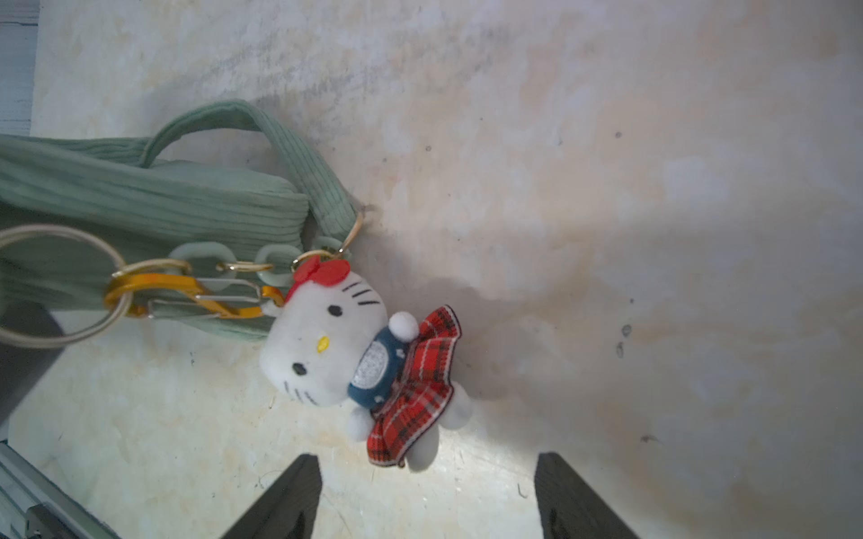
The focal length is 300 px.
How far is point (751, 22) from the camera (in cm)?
9.8
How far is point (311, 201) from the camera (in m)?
0.160
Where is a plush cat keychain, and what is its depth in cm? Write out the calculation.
Pixel: (337, 352)
Edges: (273, 324), (471, 412)
Size in the image = sqrt((471 - 273)^2 + (412 - 324)^2) = 217 px
Physical size ≈ 8.3 cm
Distance = focal length * physical size / size in the image = 300 * 8.3 / 217 = 11.5 cm
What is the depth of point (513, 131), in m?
0.129
